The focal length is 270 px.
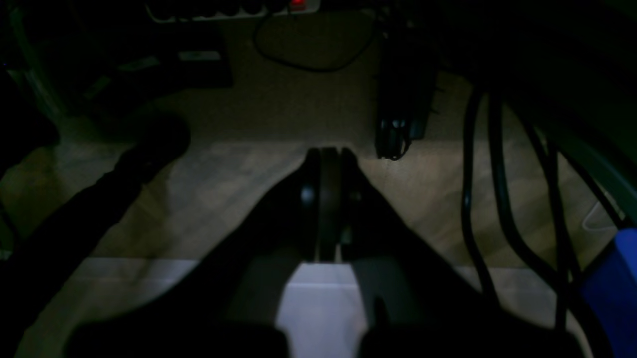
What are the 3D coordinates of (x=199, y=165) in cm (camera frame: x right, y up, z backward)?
(-42.5, 5.7, -92.2)

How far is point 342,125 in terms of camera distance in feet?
2.681

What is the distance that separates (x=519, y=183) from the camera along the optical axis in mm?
965

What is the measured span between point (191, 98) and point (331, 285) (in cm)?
88.3

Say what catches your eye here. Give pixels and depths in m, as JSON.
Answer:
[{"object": "wooden floor", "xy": [239, 189], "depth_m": 0.983}]

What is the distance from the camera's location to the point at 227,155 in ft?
2.940

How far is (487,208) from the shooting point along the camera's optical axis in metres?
1.063

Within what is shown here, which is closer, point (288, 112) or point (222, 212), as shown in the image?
point (288, 112)

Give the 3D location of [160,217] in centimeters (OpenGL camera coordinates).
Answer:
(-65.9, -14.2, -108.6)

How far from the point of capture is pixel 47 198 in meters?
1.051

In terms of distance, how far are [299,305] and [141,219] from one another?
739 mm

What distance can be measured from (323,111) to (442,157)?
424 mm

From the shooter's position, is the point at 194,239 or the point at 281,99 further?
the point at 194,239

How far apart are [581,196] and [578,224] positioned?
15.5 cm

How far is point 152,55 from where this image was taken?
23.84 inches

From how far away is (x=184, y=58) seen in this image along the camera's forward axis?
62.0 centimetres

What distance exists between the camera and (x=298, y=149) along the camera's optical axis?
2.872 feet
